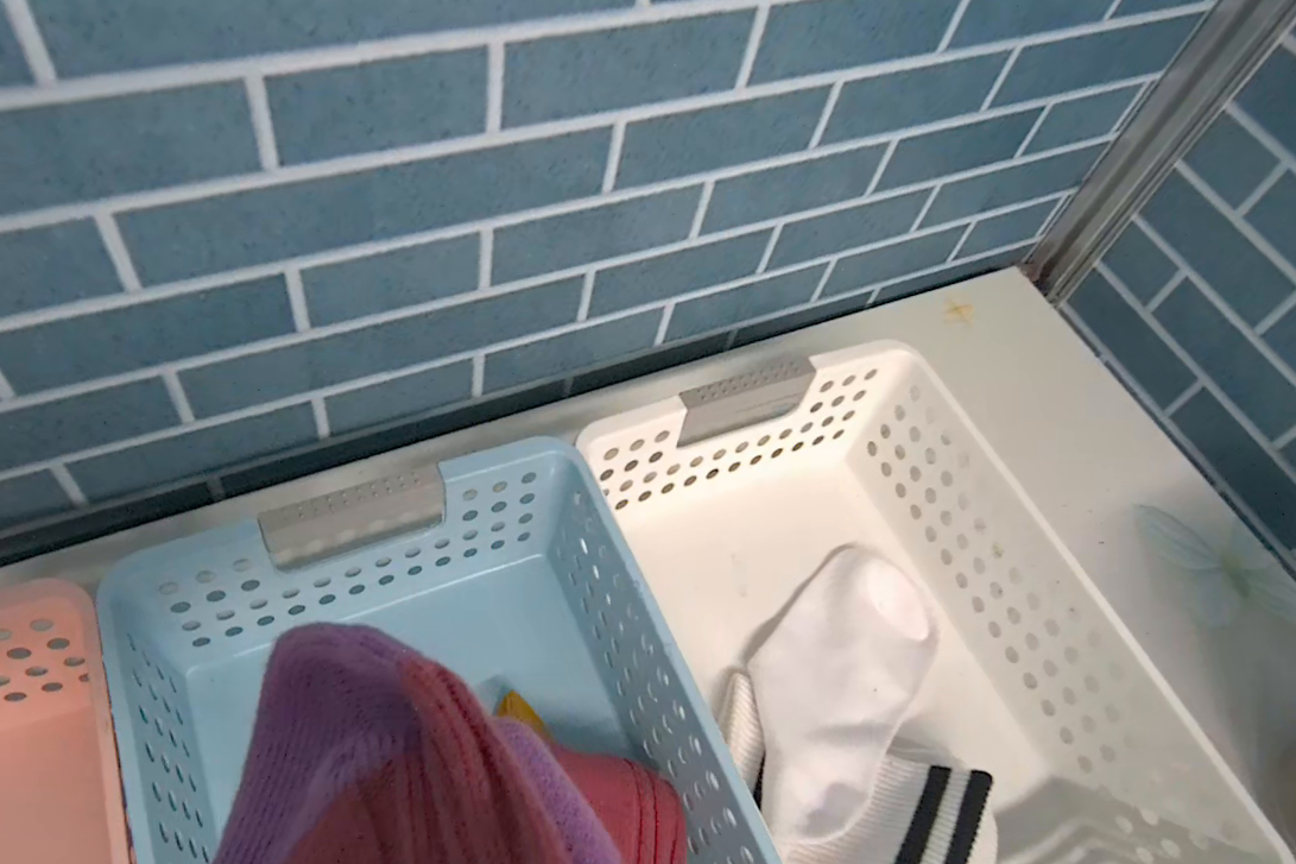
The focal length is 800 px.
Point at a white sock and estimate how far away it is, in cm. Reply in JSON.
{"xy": [842, 657], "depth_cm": 42.2}
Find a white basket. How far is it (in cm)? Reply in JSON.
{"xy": [834, 449], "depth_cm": 48.7}
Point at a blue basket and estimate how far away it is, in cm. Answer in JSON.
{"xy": [510, 588], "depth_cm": 42.0}
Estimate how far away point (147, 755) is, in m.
0.303
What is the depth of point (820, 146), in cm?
42.9
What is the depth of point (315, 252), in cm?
34.4
